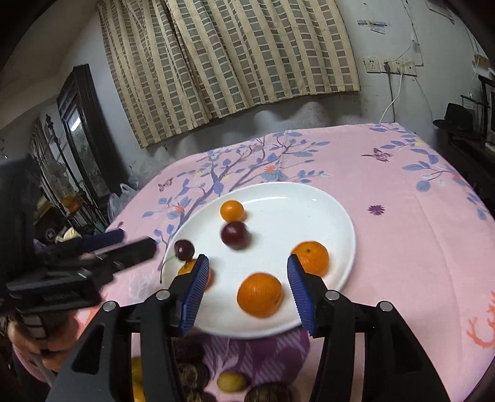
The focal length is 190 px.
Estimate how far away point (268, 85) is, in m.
0.77
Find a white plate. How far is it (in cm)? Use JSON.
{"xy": [286, 214], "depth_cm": 28.8}
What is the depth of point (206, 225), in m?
0.32
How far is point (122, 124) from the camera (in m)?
1.17
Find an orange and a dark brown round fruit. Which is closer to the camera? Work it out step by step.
Orange: at (260, 295), depth: about 15.7 cm
Dark brown round fruit: at (234, 235), depth: about 24.7 cm
Depths: 15.7 < 24.7
Closer: orange
